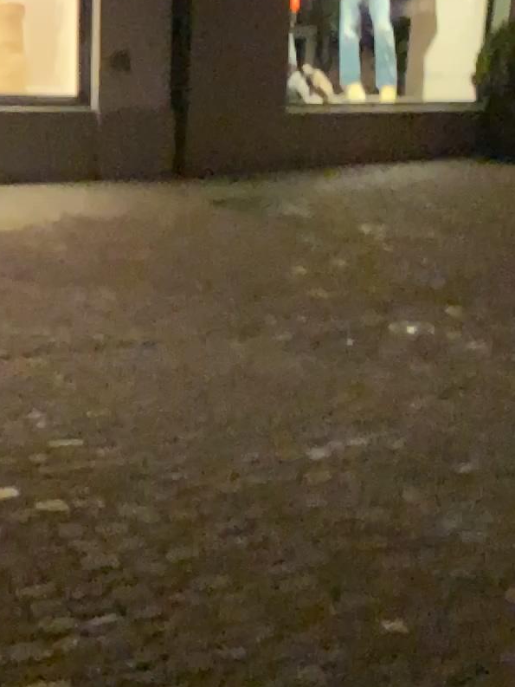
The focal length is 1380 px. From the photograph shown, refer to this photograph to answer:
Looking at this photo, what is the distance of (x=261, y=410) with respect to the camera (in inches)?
176

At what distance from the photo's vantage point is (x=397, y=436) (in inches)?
169

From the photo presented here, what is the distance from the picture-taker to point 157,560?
3.28m

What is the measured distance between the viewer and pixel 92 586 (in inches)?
123

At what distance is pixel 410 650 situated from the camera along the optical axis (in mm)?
2903
